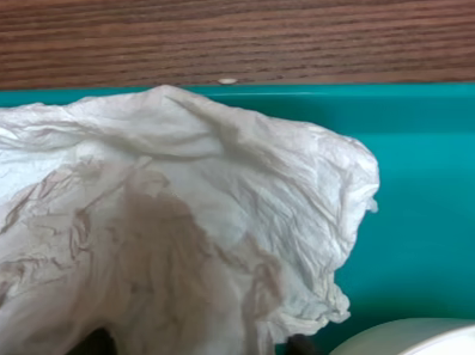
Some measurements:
Q1. If the paper at pixel (156, 207) were dragged vertically to the bottom of the photo, would the bottom-left quarter contain it?
A1. yes

Q2. If only the left half of the picture were kept, would the part of the teal tray at pixel (467, 253) be cropped out?
A2. yes

